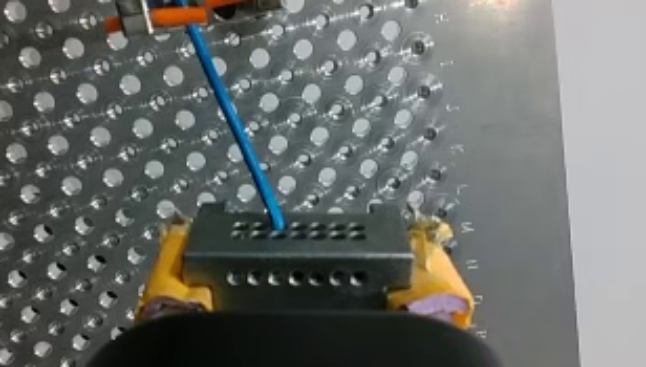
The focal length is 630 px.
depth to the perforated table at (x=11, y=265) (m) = 0.307
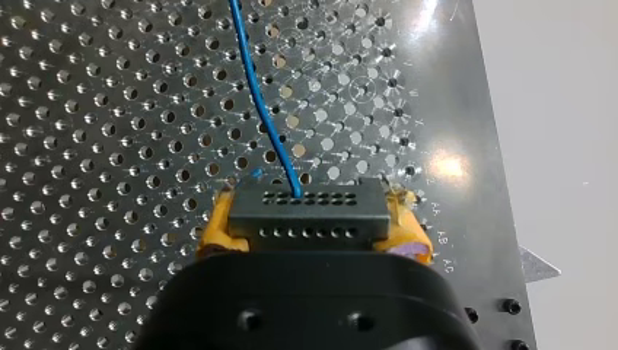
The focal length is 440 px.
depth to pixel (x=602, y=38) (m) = 0.317
